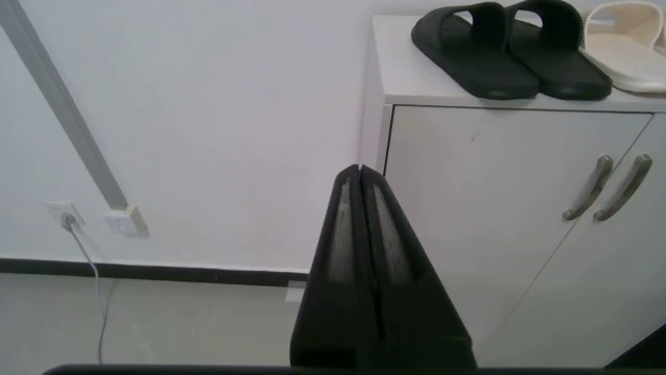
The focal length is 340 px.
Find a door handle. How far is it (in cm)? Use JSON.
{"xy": [605, 161], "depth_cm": 33.1}
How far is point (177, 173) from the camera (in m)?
0.714
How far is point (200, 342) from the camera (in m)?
0.862
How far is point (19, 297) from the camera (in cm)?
92.7
